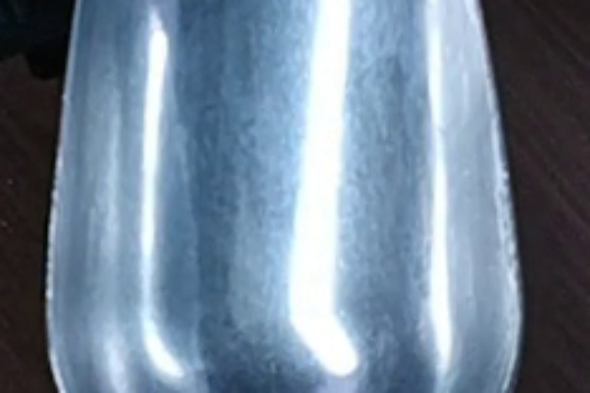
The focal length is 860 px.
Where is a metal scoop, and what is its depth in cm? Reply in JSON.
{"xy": [283, 293], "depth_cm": 11.3}
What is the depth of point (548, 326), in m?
0.46
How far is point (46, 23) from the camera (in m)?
0.24
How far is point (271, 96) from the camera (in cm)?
12.3
